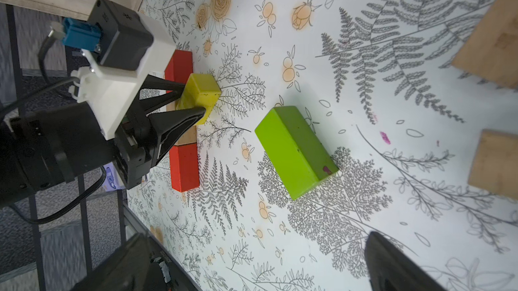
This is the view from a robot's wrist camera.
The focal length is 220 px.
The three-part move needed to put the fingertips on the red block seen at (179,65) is 10 centimeters left, 1 centimeter up and 23 centimeters forward.
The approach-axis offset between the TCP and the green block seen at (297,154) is 7 centimeters.
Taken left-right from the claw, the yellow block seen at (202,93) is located 6 centimeters left.
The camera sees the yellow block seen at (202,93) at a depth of 25 centimeters.
